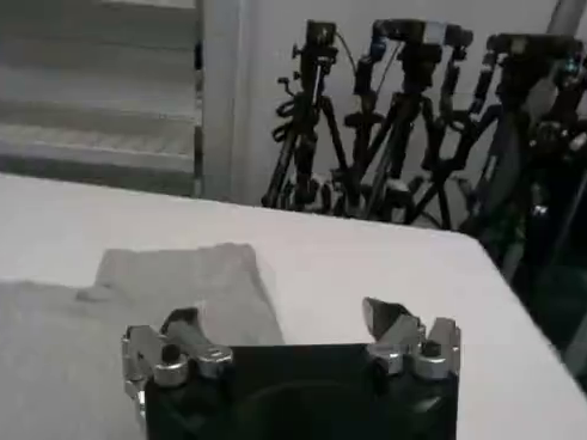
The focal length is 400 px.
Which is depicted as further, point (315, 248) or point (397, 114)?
point (397, 114)

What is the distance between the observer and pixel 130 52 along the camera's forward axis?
48.41 inches

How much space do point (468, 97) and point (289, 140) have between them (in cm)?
76.2

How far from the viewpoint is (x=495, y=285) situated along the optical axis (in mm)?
487

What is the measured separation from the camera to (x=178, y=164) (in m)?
0.954

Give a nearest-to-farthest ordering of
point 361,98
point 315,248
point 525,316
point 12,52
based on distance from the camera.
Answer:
point 525,316 → point 315,248 → point 361,98 → point 12,52

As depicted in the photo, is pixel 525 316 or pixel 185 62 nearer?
pixel 525 316

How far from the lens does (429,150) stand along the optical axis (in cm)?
118.0

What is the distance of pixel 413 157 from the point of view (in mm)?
1431

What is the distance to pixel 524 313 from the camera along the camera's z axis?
440 millimetres

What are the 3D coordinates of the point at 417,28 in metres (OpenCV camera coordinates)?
(0.300, -0.463, 0.973)

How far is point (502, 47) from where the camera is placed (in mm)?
1062

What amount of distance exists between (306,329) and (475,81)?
132.8 centimetres

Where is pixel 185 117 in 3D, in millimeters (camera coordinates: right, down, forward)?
(-356, -337, 1300)

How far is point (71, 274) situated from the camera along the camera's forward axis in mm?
412

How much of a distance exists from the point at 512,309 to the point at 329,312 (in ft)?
0.696

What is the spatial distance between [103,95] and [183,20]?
1.190ft

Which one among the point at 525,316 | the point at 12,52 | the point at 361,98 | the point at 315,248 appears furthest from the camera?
the point at 12,52

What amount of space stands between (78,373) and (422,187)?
113.6 centimetres

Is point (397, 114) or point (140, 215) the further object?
point (397, 114)

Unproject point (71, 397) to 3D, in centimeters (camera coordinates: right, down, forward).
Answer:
(-16.5, 13.1, 28.2)

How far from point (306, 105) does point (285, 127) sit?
0.281ft

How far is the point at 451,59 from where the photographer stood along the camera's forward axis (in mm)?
1103
